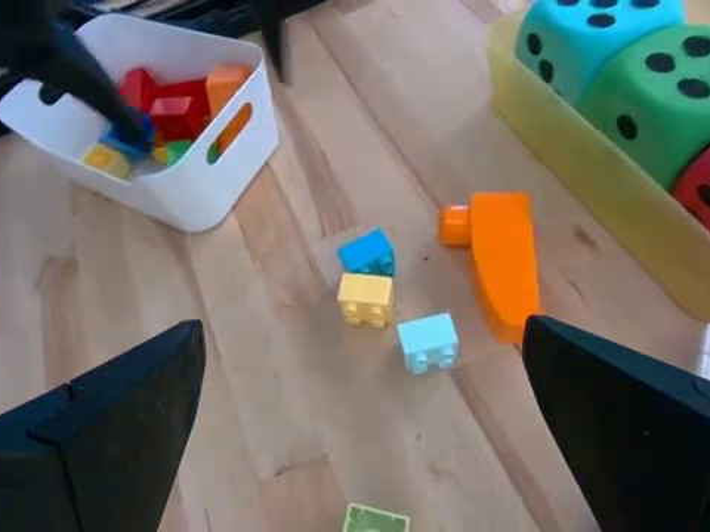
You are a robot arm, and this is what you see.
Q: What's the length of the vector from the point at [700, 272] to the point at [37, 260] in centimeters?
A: 46.5 cm
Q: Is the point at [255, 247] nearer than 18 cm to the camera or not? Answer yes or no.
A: No
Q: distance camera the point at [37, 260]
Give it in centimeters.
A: 38.4 cm
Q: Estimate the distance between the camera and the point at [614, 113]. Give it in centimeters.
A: 30.4 cm
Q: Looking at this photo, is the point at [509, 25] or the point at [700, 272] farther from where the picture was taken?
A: The point at [509, 25]
